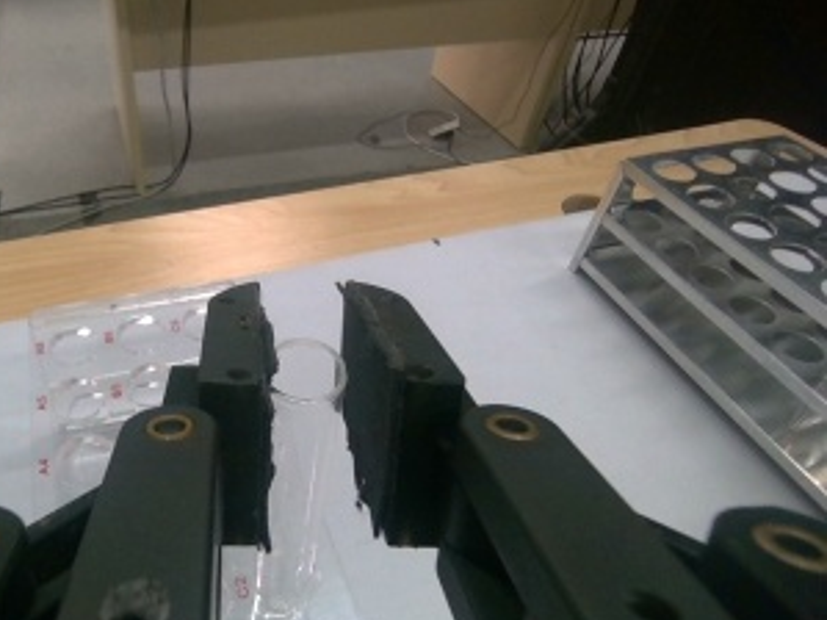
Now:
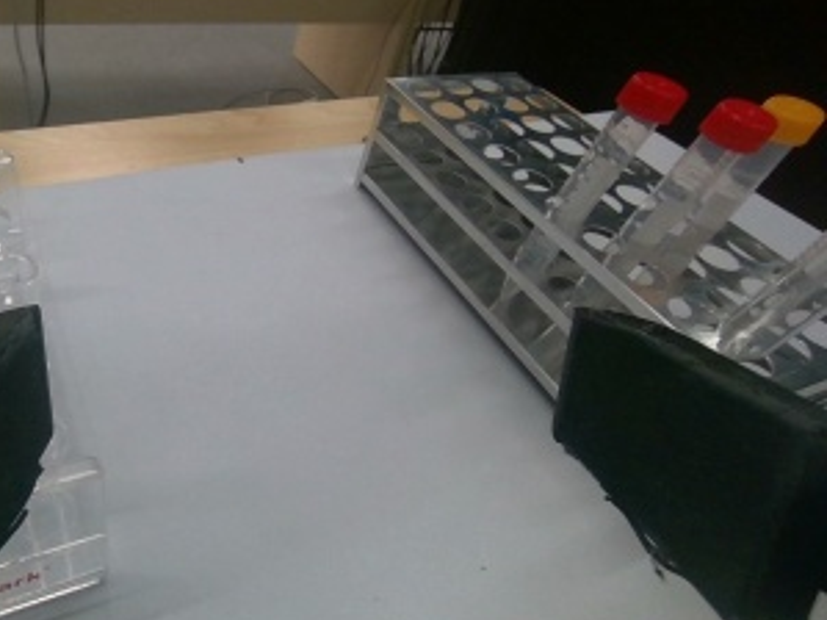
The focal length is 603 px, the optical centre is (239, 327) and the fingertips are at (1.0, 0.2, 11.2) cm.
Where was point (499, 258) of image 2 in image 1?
[793, 383]
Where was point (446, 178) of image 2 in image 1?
[707, 276]
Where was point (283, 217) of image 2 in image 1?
[493, 312]
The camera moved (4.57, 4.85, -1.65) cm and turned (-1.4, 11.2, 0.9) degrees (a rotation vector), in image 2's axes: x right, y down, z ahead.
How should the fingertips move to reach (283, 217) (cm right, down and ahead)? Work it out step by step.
Same point in image 1: (493, 312)
Lens distortion: small
Without the rotation = (493, 312) rotated by (1.4, -11.2, -0.9) degrees = (363, 296)
Shift in x = 363 − 283 = 80 px
Pixels from centre = 363 − 239 = 124 px
Depth = (focal length × move right − pixels from centre × move ahead) / shift = (603 × 4.57 − 124 × (-1.65)) / 80 = (2755.71 − (-204.6)) / 80 = 2960.31 / 80 = 37.0 cm
Right of the camera = (x − centre x) × depth / focal length = (283 − 239) × 37.0 / 603 = 2.7 cm
Down from the camera = (y − centre y) × depth / focal length = (217 − 327) × 37.0 / 603 = -6.7 cm
From the fingertips = (right, down, depth) − fingertips = (2.7, -6.7, 37.0) − (1.0, 0.2, 11.2) = (1.7, -6.9, 25.8) cm
Would the fingertips close on that exact spot? no
